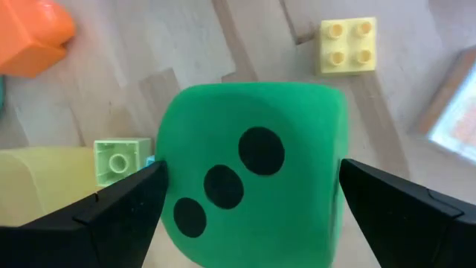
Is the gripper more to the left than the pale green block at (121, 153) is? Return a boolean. False
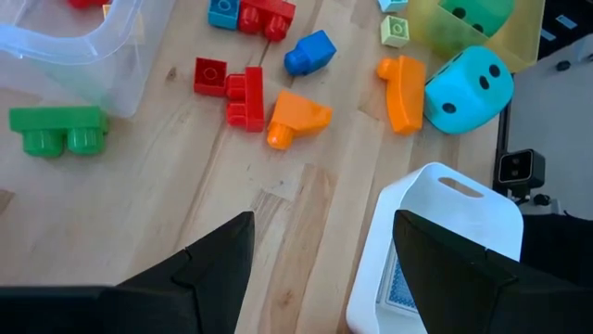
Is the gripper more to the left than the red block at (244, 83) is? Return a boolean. False
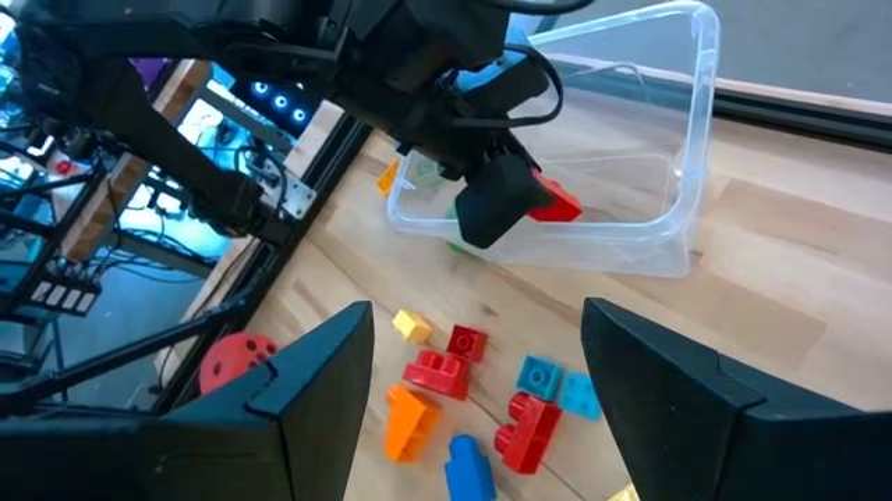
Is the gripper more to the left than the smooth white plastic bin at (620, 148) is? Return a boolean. True
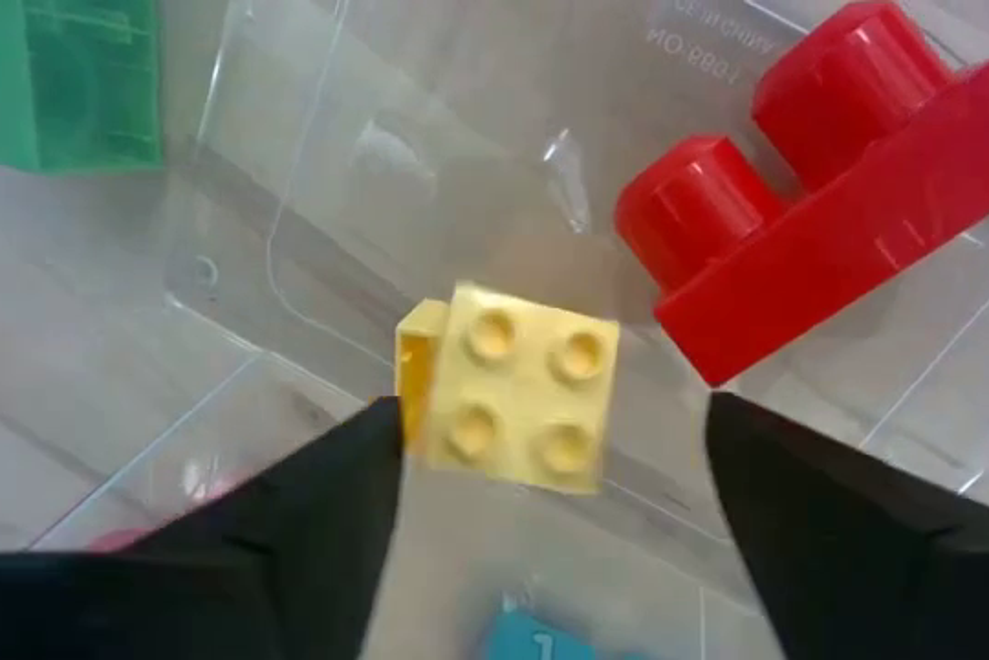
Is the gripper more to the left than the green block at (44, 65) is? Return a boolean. False
